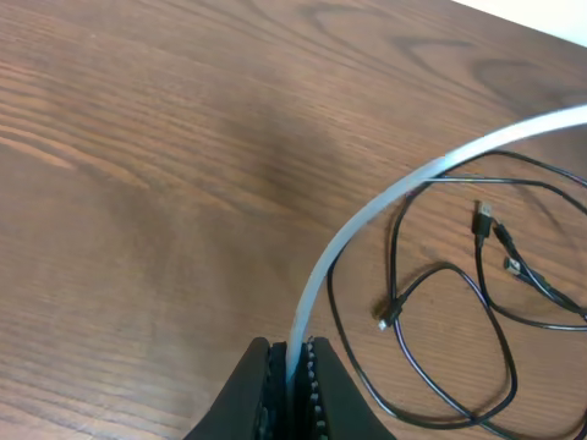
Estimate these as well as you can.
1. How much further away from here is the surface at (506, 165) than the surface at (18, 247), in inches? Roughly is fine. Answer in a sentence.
Relative to the surface at (18, 247), the surface at (506, 165) is further back by 5 in.
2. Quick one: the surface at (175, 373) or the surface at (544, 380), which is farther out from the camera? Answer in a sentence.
Of the surface at (544, 380) and the surface at (175, 373), the one with the larger depth is the surface at (544, 380).
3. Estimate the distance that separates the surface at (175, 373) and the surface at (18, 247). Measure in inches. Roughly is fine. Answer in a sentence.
The surface at (18, 247) lies at a distance from the surface at (175, 373) of about 6 in.
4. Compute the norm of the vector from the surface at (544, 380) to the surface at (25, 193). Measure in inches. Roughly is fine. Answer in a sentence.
The straight-line distance between the surface at (544, 380) and the surface at (25, 193) is 18 in.
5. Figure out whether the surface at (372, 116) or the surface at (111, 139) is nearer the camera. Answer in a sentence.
For the surface at (111, 139) versus the surface at (372, 116), closer to the camera is the surface at (111, 139).
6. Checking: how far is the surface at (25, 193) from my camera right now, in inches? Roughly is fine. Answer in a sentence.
Along the camera's viewing axis, the surface at (25, 193) is 12 in out.
